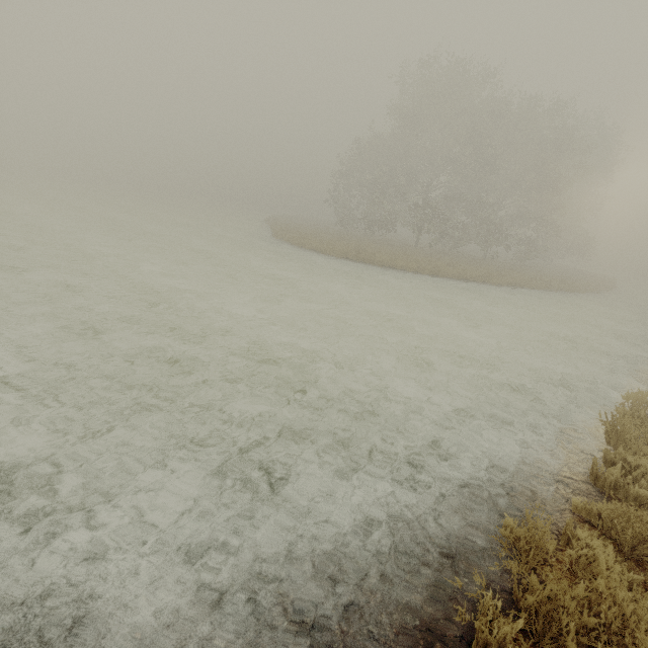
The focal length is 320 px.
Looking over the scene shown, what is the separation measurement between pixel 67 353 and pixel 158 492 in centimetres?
408

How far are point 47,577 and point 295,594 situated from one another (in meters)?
2.08

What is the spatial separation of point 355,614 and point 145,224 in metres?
26.5

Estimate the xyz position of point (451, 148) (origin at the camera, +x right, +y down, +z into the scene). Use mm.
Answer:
(11257, -15562, 28703)

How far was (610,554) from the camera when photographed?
3.03 metres

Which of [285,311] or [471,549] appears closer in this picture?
[471,549]

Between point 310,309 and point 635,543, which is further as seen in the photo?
point 310,309

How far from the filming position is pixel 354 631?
259 cm

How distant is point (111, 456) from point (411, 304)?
12.0 m

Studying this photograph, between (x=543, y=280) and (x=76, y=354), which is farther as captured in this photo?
(x=543, y=280)

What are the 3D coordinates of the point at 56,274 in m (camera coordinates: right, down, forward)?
(-8.25, -1.51, 9.98)

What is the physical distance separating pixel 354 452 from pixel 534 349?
8.93 metres

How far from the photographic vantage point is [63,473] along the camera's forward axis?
12.2ft

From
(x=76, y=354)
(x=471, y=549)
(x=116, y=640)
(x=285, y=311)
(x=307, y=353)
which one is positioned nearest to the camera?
(x=116, y=640)

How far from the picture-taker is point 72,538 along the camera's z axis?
3039 mm

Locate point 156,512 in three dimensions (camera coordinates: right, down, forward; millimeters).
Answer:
(-1764, 1987, 3410)

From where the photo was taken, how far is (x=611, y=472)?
4.32 meters

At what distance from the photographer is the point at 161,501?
354 cm

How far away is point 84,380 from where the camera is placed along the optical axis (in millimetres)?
5453

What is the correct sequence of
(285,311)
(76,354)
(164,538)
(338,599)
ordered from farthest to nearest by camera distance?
(285,311)
(76,354)
(164,538)
(338,599)

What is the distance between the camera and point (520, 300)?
18.8 metres

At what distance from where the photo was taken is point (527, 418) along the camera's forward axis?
6.32 metres

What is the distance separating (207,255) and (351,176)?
90.9ft
